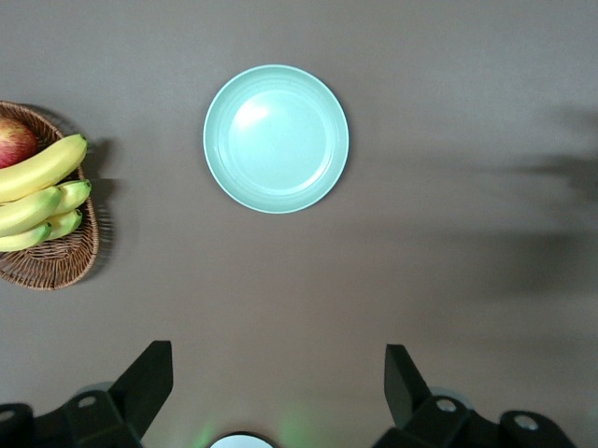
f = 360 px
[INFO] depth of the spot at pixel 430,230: 55 centimeters
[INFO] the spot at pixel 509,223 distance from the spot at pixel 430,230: 12 centimeters
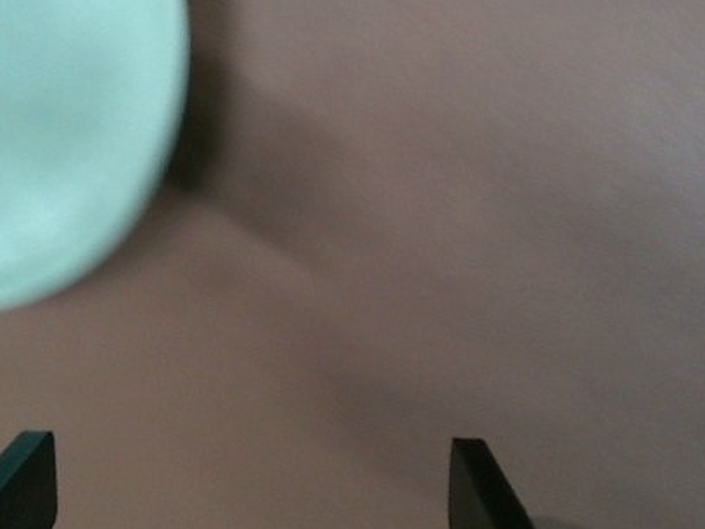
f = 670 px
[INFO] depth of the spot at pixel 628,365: 24 centimeters
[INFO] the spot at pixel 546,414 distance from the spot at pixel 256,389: 11 centimeters
